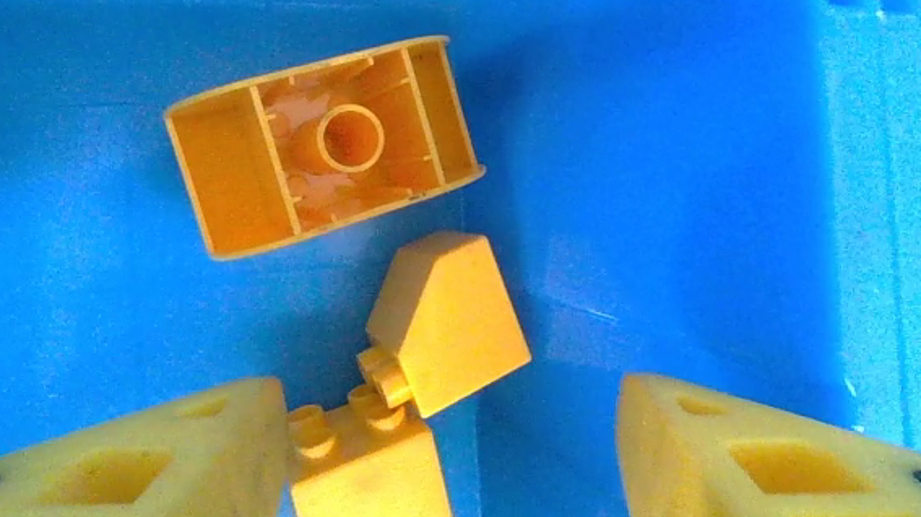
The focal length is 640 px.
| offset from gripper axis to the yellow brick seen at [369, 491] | left 1.6 centimeters / down 4.7 centimeters |
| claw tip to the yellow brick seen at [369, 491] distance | 5.5 centimeters |
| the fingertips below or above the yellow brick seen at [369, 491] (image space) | above |
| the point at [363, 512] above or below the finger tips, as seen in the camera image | below |
